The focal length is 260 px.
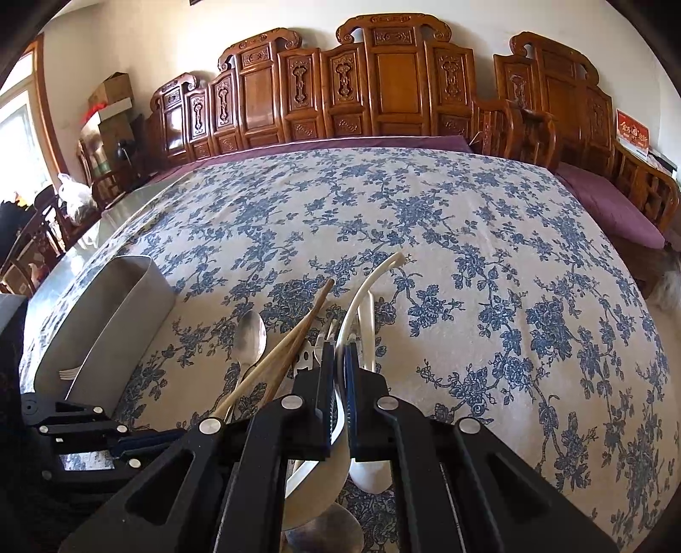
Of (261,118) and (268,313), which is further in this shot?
(261,118)

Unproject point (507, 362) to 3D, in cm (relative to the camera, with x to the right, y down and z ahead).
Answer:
(12.3, 5.5, 15.8)

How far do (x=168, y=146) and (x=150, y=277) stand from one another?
1.816 m

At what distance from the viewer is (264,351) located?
0.194 meters

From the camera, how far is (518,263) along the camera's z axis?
0.737 ft

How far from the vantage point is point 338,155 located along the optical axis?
515 mm

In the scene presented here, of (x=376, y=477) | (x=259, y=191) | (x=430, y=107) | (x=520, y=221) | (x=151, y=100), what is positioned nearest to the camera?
(x=376, y=477)

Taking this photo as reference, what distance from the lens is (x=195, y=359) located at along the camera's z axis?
195 mm

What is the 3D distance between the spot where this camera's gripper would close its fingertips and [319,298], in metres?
0.101

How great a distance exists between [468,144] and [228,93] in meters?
1.271

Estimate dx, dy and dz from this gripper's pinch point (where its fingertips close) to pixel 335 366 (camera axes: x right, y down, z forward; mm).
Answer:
(-3, -3, -21)

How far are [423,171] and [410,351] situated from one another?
13.72 inches

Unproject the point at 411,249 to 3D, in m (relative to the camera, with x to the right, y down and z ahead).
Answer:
(0.074, -0.039, 0.259)

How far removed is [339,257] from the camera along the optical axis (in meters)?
0.264

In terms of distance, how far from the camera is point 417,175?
0.393 meters

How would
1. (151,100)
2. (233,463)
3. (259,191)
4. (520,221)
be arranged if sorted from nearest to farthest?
(233,463), (520,221), (259,191), (151,100)

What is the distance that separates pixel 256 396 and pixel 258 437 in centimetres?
11.7

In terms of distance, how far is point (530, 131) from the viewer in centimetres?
52.7

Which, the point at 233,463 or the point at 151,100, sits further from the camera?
the point at 151,100

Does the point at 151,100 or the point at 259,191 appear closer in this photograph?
the point at 259,191

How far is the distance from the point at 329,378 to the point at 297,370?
0.092 m

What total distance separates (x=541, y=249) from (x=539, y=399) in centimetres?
18.6

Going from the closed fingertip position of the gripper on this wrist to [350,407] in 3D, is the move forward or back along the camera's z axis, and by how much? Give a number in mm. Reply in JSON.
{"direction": "back", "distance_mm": 47}

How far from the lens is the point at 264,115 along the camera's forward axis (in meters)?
1.114

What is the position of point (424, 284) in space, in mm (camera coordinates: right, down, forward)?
(75, -2, 223)

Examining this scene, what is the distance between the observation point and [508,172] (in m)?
0.395

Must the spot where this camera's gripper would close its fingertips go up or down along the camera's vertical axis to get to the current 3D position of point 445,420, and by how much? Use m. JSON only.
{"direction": "down", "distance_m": 0.047}
